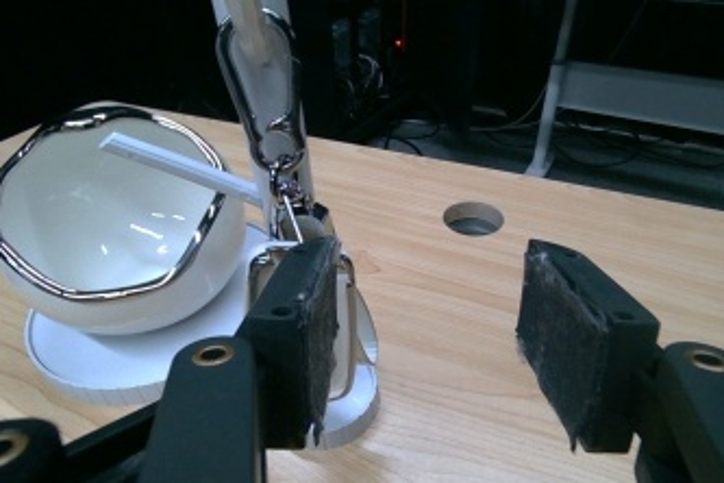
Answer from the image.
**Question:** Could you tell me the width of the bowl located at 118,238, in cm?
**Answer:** 13.2 cm

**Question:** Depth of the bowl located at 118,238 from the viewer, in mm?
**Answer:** 312 mm

